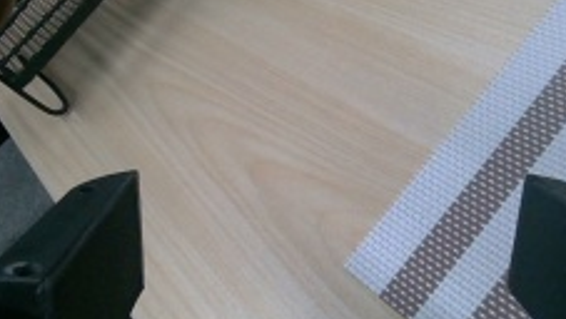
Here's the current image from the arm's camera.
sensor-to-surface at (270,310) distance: 16.5 cm
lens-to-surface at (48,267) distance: 6.5 cm
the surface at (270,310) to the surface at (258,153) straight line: 5.9 cm
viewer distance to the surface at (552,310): 8.7 cm
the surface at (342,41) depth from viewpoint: 20.5 cm
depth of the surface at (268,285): 17.0 cm
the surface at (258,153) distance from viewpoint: 19.9 cm
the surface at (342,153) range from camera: 18.0 cm
